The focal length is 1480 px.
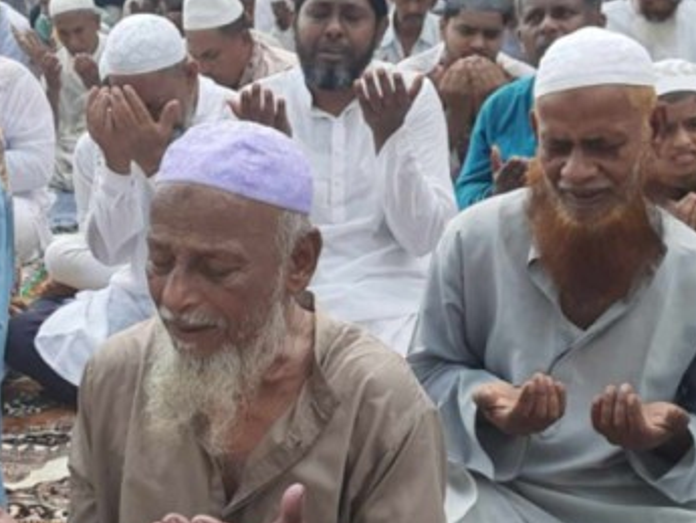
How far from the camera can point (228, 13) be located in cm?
677

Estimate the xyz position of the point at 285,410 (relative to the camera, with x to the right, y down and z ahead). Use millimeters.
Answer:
(-104, 247, 2451)

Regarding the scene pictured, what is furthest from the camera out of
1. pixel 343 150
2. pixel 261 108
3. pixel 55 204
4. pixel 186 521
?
pixel 55 204

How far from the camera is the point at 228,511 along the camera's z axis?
2420mm

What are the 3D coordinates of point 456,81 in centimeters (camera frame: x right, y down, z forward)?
(44, -73, 613)

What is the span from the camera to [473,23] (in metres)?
6.33

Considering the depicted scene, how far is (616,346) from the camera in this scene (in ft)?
11.2

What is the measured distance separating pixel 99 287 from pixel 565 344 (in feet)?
8.90

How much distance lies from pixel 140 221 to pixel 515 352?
1.71 m

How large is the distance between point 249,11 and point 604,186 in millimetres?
10452

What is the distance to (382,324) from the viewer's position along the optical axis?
16.2 ft

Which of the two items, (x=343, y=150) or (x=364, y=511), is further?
(x=343, y=150)

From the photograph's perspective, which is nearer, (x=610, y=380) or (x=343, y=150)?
(x=610, y=380)

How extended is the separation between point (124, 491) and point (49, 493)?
89.8 inches

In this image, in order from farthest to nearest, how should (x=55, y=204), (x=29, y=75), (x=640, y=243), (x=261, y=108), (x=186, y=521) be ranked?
(x=55, y=204)
(x=29, y=75)
(x=261, y=108)
(x=640, y=243)
(x=186, y=521)

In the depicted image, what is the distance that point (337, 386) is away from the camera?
2.44 m

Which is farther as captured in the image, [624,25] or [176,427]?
[624,25]

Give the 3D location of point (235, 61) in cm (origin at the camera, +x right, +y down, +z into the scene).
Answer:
(-52, -91, 675)

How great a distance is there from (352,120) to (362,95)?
57 cm

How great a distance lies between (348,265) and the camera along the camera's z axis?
5060 millimetres

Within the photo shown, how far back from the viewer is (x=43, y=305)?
5830mm

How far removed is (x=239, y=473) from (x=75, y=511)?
1.05 feet

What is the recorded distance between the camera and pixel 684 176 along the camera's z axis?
473 centimetres
